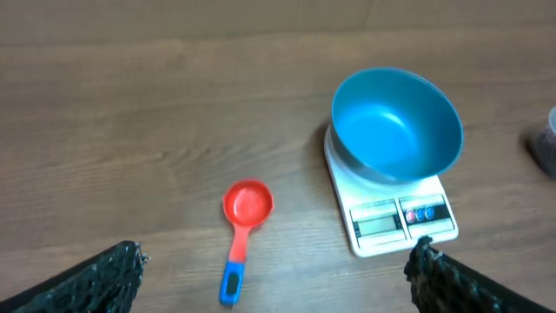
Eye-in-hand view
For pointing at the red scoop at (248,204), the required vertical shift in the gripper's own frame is down.
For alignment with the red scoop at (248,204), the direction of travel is left.
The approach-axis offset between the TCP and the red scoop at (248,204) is 9.7 inches.
